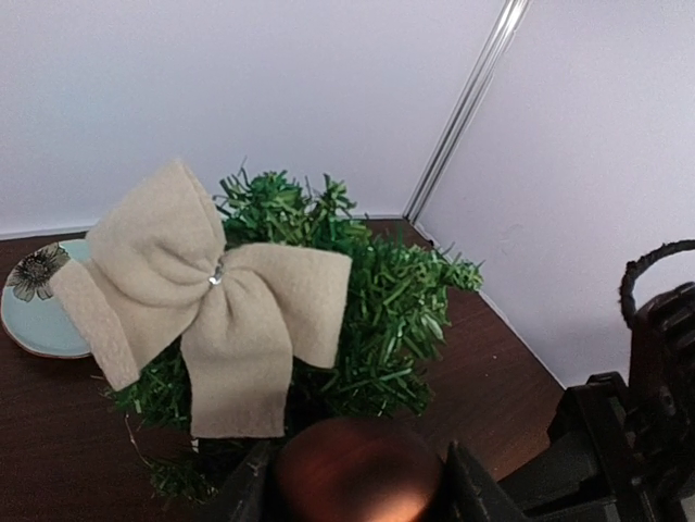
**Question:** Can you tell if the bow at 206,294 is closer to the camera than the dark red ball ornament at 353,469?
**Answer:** No.

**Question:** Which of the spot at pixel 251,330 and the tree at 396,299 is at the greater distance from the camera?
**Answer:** The tree at 396,299.

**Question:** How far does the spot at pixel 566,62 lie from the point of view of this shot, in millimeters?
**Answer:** About 547 millimeters.

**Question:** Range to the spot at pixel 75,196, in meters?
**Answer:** About 0.429 meters.

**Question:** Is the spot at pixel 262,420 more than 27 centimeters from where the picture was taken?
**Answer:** No.

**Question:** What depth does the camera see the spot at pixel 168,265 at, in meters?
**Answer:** About 0.105 meters.

